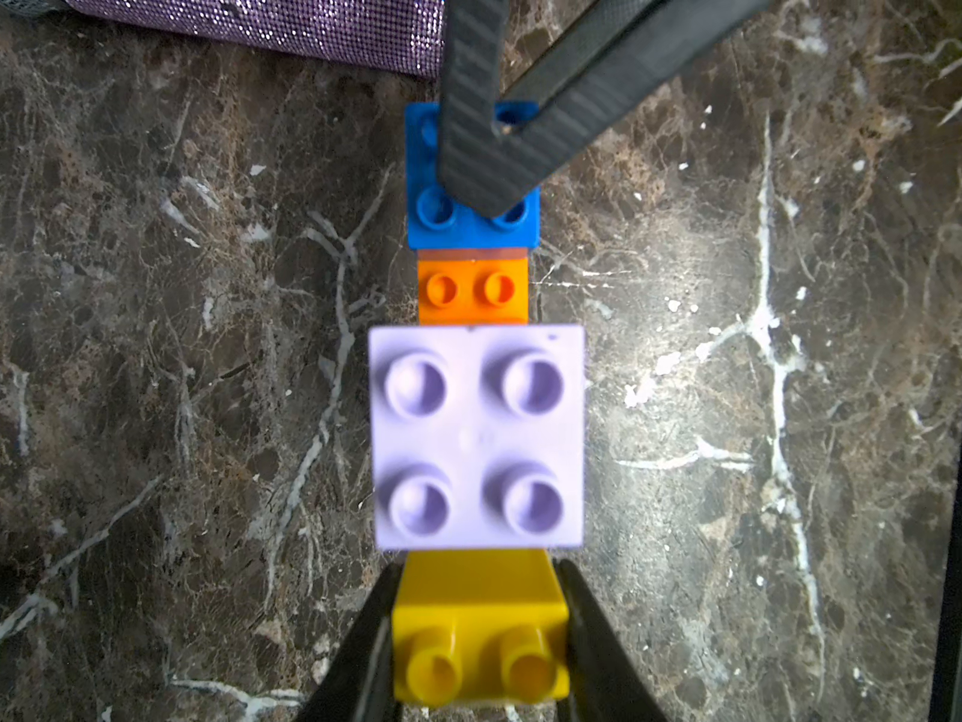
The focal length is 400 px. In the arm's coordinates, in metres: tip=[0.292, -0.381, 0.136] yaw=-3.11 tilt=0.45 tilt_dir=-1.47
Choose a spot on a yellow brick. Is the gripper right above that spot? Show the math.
Yellow brick: at (478, 607)
Where the gripper would land: (471, 579)
Gap right in the image ~ 0.002 m
Gap up in the image ~ 0.010 m, ignoring height (the point only appears below the landing spot because of the viewpoint)
Image right, in the arm's axes = (cos(yaw), sin(yaw)) = (cos(-3.11), sin(-3.11)) = (-1.000, -0.032)
Image up, in the arm's axes = (-sin(yaw), cos(yaw)) = (0.032, -1.000)
Move = gap right * image right + gap up * image up = 0.002 * (-1.000, -0.032) + 0.010 * (0.032, -1.000) = (-0.002, -0.010) m
New position = tip + move = (0.292, -0.381) + (-0.002, -0.010) = (0.290, -0.391) m
Length of the move = sqrt((-0.002)**2 + (-0.010)**2) = 0.010 m
Lined up (within 0.02 m)? 0.010 < 0.02, so yes
